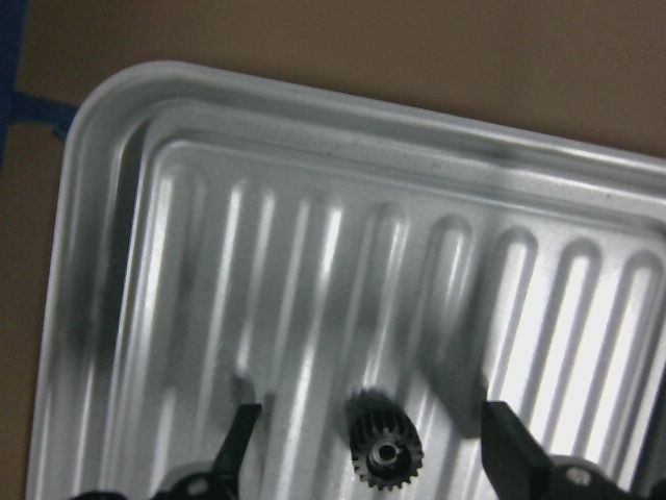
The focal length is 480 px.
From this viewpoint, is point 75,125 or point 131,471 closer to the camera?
point 75,125

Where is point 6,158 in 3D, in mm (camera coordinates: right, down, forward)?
(-97, -27, 143)

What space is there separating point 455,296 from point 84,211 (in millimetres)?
112

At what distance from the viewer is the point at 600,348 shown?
0.15 metres

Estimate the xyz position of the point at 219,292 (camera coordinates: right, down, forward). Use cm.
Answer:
(-3.6, 1.3, 14.8)

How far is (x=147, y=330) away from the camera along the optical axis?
0.15 metres

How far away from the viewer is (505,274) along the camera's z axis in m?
0.15

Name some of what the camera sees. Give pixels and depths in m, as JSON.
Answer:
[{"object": "tray", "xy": [583, 313], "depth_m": 0.152}]

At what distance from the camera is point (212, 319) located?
14.9 cm

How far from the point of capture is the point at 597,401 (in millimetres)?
156

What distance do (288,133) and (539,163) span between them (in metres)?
0.07

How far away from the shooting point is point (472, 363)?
153 millimetres

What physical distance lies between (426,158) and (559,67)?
1.87 inches

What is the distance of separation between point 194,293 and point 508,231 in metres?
0.10

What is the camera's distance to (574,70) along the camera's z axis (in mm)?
143

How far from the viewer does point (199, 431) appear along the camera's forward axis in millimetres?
154
